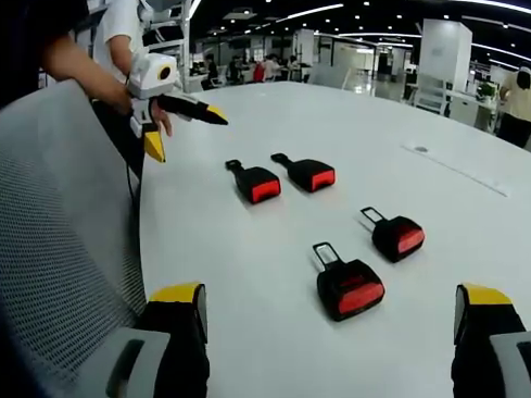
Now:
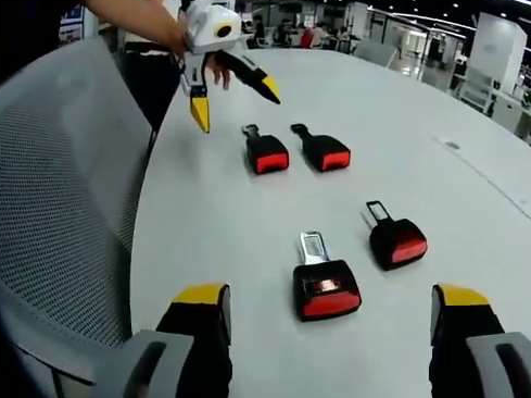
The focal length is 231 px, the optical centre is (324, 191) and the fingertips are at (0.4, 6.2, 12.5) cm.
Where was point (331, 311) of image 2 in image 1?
[361, 304]
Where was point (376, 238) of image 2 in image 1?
[377, 238]
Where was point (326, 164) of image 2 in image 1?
[315, 184]
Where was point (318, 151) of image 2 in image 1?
[306, 174]
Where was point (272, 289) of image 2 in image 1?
[300, 298]
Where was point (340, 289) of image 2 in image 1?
[365, 283]
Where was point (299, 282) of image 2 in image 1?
[326, 286]
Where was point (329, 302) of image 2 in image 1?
[358, 297]
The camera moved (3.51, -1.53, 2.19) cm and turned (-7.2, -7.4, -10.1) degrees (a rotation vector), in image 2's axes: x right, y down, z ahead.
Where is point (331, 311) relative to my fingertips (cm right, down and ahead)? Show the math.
Match in image 1: (361, 304)
Lens distortion: large, but it mostly cancels out here
Corrected for the turn = (361, 304) rotated by (7.2, 7.4, 10.1) degrees = (372, 279)
Disparity in x = 372 − 331 = 41 px
Pixels from centre = 372 − 324 = 48 px
Depth = (focal length × move right − pixels from centre × move ahead) / disparity = (231 × 3.51 − 48 × 2.19) / 41 = (810.81 − 105.12) / 41 = 705.69 / 41 = 17.2 cm
Right of the camera ≈ 0.6 cm
Down from the camera ≈ 9.9 cm
Offset = (right, down, depth) − fingertips = (0.6, 9.9, 17.2) − (0.4, 6.2, 12.5) = (0.2, 3.7, 4.7) cm
Between the fingers? no
